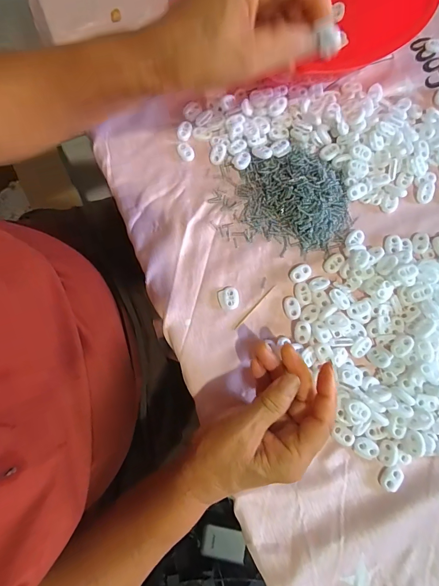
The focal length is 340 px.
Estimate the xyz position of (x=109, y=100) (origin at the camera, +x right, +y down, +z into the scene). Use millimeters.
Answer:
(-88, -154, 274)

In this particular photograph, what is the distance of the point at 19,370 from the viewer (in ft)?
0.757

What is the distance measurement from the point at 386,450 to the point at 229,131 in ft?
1.145

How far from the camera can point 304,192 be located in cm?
34.3

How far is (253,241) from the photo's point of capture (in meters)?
0.355

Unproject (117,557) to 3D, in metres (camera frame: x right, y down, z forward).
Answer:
(-0.082, 0.212, 0.274)

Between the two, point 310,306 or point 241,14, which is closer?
point 241,14

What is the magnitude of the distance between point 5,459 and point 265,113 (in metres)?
0.381

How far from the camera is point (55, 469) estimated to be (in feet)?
0.781

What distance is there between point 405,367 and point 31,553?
319mm

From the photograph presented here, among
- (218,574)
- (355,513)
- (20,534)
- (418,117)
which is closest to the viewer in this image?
(20,534)

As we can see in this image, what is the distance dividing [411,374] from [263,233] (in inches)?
7.57

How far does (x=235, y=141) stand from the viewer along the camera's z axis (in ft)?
1.214

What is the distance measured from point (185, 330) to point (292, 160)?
20.7 cm

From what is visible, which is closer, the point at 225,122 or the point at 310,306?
the point at 310,306

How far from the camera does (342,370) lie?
315 millimetres

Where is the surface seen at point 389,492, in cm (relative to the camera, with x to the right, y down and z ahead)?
(15.0, 17.6, 30.2)

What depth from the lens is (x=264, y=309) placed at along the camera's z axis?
1.124 feet

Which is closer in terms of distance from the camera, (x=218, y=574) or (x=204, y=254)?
(x=204, y=254)

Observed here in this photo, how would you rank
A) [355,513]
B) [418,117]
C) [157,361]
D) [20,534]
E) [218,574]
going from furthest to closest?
[218,574] > [157,361] > [418,117] > [355,513] > [20,534]

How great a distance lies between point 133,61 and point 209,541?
25.99 inches

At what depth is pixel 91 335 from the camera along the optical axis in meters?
0.310

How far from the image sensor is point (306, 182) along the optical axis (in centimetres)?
34.2
